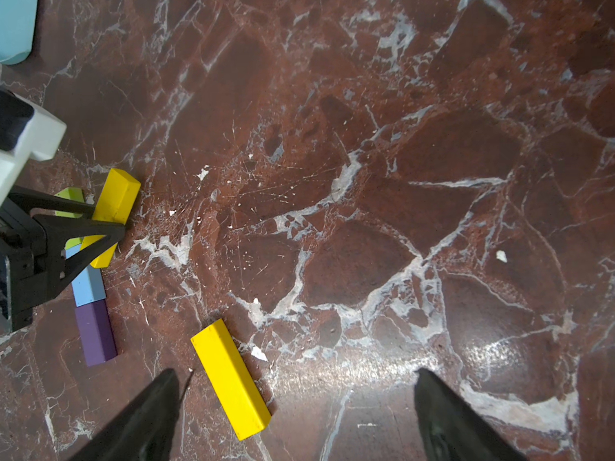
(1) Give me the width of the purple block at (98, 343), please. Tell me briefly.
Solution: 33 mm
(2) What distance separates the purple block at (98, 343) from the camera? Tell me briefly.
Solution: Approximately 290 mm.
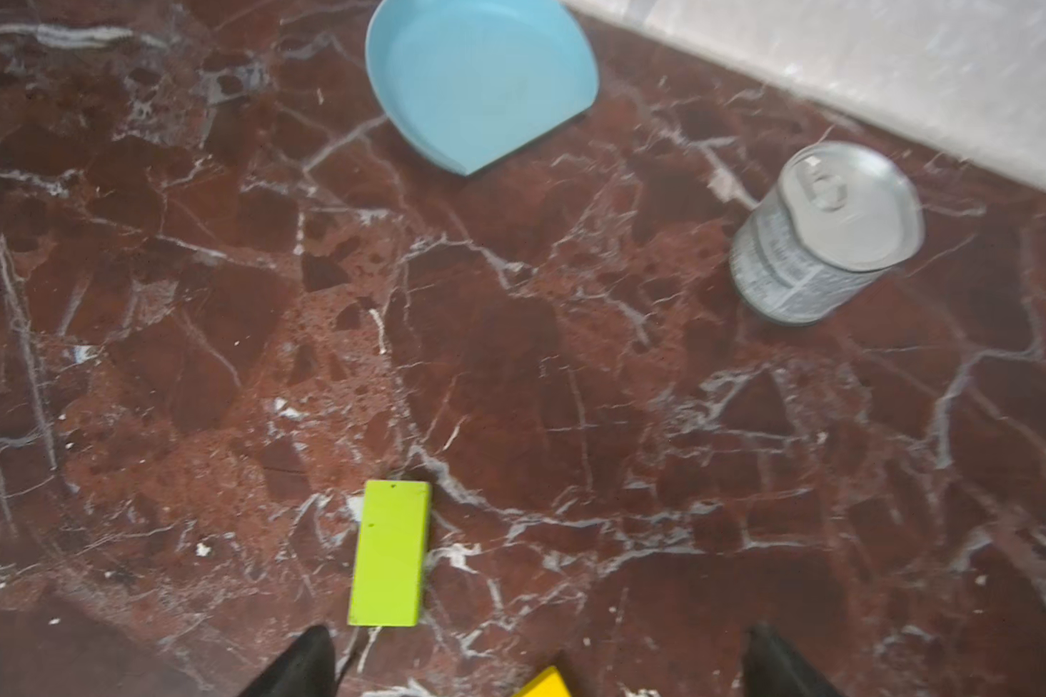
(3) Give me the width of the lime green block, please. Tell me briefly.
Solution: 31 mm
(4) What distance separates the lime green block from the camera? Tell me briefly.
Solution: Approximately 225 mm.
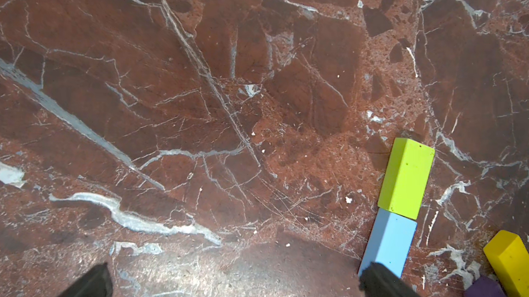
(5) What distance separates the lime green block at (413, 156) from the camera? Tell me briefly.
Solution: Approximately 215 mm.
